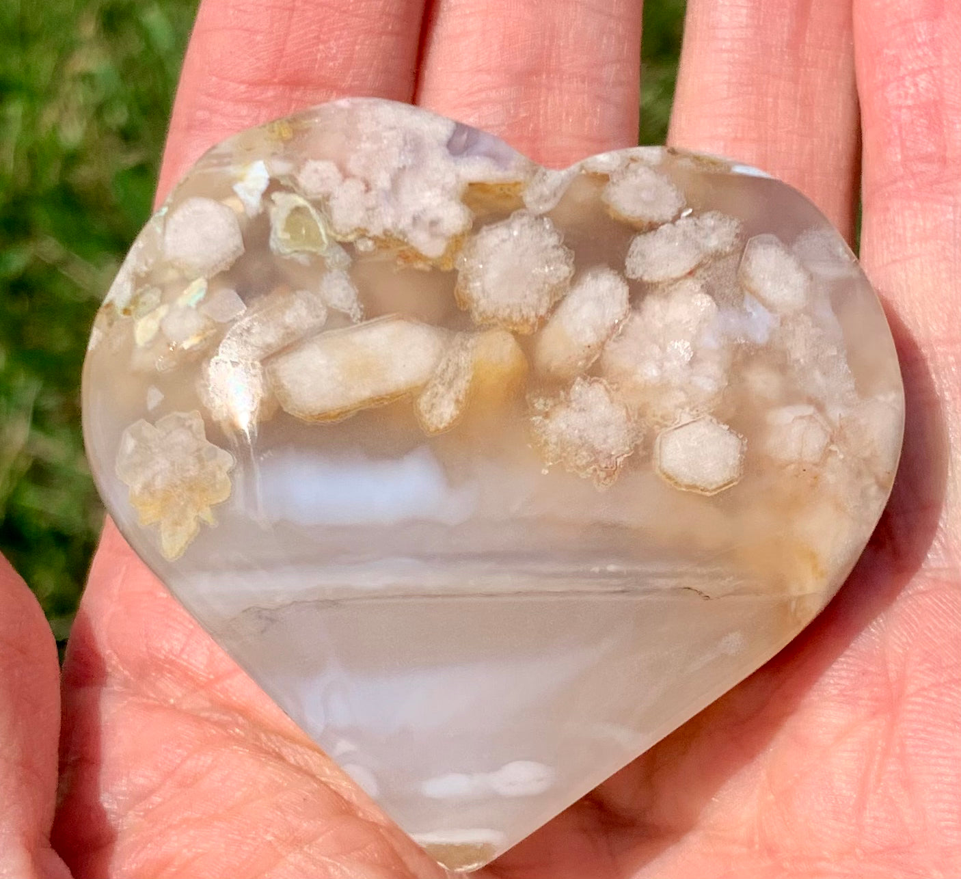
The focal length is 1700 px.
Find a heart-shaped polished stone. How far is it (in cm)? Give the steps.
Position in the image: (487, 445)
Endpoints: (84, 381), (880, 502)
Apparent size = √((880 - 84)² + (502 - 381)²) = 805 px
Real size ≈ 6.9 cm
Distance = focal length × real size / apparent size = 1700 × 6.9 / 805 = 14.6 cm
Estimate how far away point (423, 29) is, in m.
0.189
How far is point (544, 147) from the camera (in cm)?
18.5
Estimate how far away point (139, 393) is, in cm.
14.7
